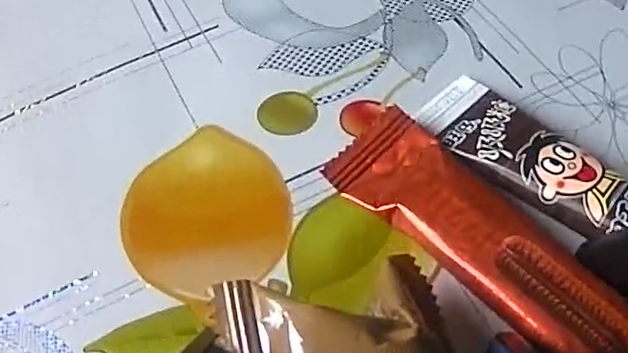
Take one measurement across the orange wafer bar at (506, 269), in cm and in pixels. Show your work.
True size ≈ 2.6 cm
Opposite edges: (481, 301), (540, 227)
Size in the image = √((540 - 481)² + (301 - 227)²) = 95 px
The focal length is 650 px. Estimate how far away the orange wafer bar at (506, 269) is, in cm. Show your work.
Distance from the camera = focal length × true size / size in the image = 650 × 2.6 / 95 = 17.8 cm
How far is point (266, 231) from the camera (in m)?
0.192
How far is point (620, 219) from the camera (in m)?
0.175
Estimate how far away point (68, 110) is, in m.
0.220
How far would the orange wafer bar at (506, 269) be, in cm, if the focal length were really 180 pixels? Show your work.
Distance from the camera = focal length × true size / size in the image = 180 × 2.6 / 95 = 4.9 cm
